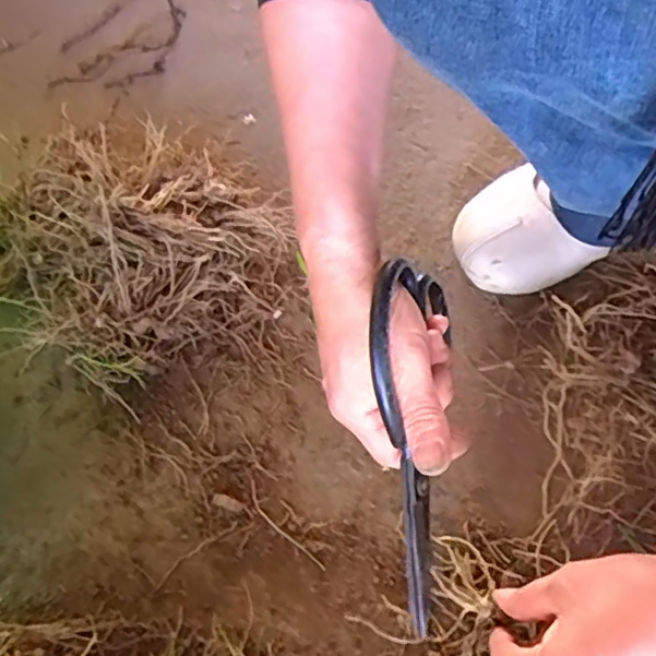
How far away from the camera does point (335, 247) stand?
340 millimetres

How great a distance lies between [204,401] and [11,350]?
0.470 ft

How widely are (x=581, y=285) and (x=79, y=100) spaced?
0.46m

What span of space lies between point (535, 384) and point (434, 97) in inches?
11.28

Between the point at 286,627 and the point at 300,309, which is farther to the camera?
the point at 300,309

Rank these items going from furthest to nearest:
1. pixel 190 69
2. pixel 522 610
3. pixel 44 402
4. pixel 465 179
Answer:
pixel 190 69, pixel 465 179, pixel 44 402, pixel 522 610

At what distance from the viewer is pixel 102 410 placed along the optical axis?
1.488ft

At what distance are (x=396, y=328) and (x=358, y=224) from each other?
6.0 centimetres

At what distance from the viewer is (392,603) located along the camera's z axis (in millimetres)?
386

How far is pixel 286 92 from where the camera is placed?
1.174 feet

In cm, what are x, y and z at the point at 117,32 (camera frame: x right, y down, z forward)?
(-21.1, -29.6, 65.3)

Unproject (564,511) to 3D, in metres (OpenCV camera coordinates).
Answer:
(0.142, 0.110, 0.405)

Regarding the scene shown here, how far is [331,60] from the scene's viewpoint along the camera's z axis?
348 millimetres

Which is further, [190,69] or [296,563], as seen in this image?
[190,69]

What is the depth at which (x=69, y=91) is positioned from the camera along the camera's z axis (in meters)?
0.61

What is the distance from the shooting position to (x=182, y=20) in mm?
655

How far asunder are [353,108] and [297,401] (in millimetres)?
198

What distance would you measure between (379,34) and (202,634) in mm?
349

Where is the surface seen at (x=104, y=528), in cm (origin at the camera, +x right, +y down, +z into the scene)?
(-14.1, 12.7, 41.6)

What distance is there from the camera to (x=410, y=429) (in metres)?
0.33

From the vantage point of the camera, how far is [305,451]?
437mm

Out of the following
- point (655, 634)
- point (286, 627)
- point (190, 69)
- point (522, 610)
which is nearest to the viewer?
point (655, 634)

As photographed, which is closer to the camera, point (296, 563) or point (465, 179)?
point (296, 563)
